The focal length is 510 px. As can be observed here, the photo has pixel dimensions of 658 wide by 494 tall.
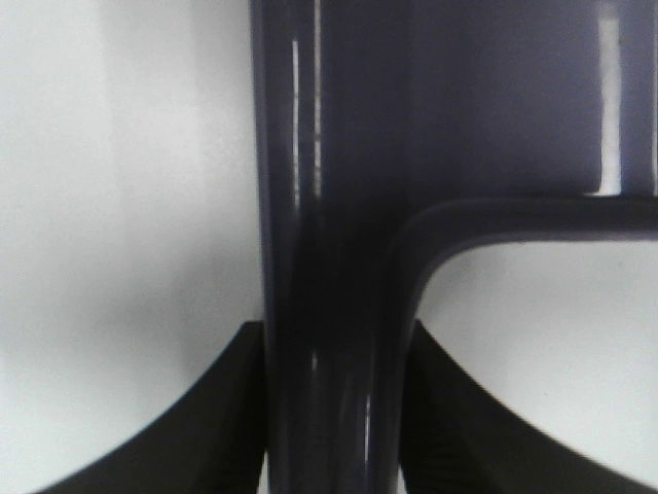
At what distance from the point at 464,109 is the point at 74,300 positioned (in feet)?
0.350

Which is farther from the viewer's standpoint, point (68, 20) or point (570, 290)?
point (570, 290)

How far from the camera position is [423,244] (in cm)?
12.4

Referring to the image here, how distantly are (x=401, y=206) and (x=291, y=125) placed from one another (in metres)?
0.032

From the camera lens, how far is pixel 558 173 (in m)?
0.121

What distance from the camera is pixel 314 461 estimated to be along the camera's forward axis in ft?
0.445

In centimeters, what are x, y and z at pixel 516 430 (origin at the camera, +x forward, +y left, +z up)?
(7.5, -2.8, -3.0)

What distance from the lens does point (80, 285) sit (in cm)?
13.0

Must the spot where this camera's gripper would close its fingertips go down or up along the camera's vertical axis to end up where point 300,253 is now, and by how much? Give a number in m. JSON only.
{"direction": "up", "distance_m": 0.025}

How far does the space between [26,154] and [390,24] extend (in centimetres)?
8.8

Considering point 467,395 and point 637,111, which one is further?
point 637,111

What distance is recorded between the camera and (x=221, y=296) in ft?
0.436

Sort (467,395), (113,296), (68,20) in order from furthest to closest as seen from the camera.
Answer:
(113,296) → (68,20) → (467,395)

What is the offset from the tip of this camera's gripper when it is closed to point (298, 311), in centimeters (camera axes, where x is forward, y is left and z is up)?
(0.5, 0.7, 1.0)

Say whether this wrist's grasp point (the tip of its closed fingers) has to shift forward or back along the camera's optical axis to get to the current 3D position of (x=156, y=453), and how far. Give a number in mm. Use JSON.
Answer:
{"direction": "back", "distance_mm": 52}

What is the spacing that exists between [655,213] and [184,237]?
0.379 ft

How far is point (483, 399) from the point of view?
8.4 cm

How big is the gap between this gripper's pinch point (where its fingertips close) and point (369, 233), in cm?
3.1

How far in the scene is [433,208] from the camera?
12.1cm

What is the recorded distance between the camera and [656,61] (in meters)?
0.115

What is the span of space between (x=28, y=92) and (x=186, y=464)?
9.1 cm

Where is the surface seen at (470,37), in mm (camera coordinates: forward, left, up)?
(110, -31, 40)

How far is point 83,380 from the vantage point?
0.454 ft

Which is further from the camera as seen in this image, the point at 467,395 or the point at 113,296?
the point at 113,296

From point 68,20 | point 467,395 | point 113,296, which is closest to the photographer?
point 467,395

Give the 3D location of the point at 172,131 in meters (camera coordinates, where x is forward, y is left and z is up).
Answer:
(0.120, 0.036, 0.022)

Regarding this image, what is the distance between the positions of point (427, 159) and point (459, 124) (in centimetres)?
1.0
